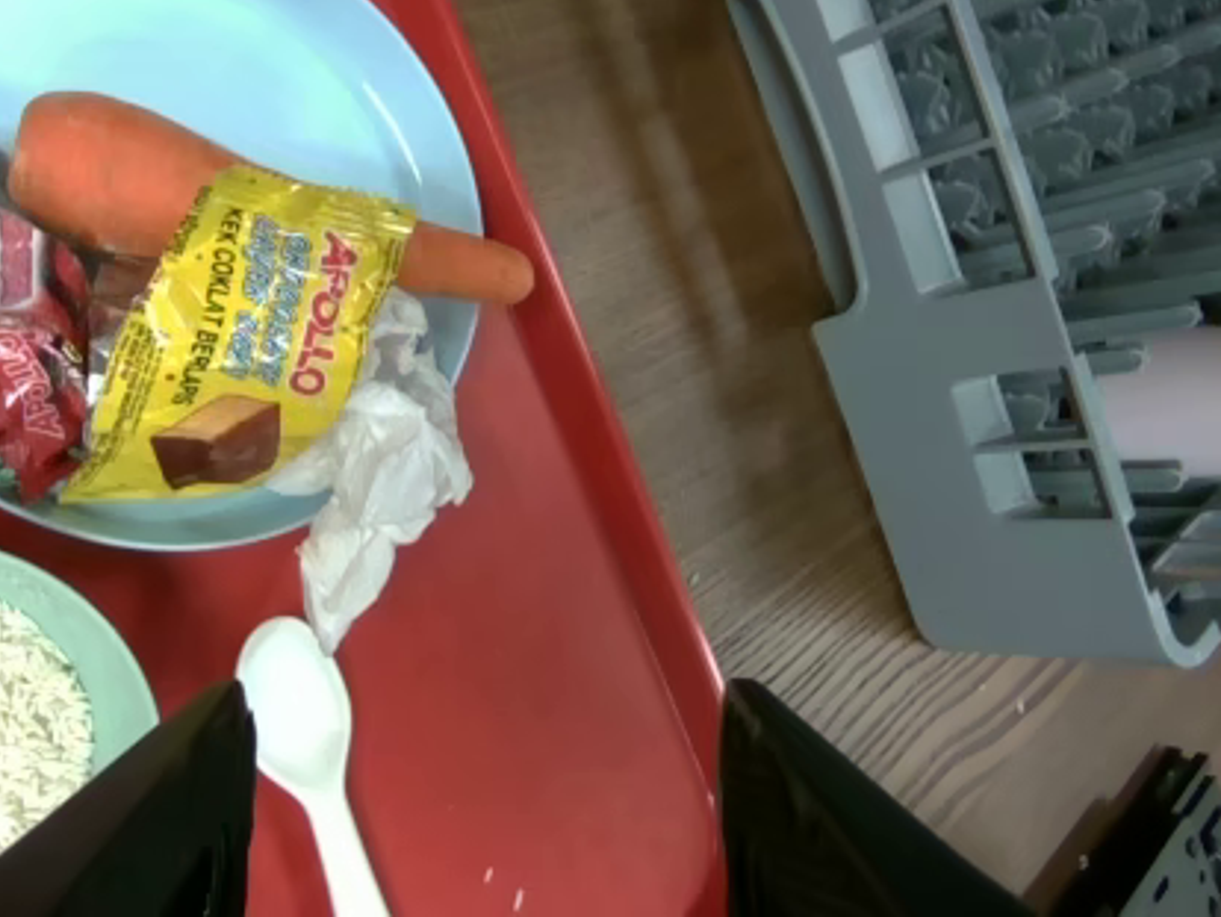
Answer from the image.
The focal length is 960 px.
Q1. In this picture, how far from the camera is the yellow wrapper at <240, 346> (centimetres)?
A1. approx. 21.2 cm

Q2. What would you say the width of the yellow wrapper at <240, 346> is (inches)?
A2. approx. 2.0 in

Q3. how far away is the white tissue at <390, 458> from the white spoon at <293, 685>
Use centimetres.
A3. approx. 8.1 cm

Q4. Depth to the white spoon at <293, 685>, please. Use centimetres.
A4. approx. 27.7 cm

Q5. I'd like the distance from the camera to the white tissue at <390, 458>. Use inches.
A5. approx. 9.7 in

